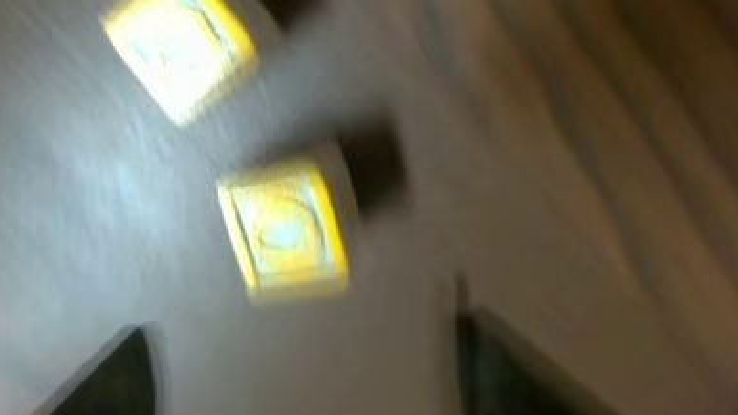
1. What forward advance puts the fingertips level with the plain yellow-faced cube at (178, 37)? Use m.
0.078
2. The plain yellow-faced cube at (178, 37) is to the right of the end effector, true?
No.
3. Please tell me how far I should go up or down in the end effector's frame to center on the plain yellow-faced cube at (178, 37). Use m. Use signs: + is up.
0.031
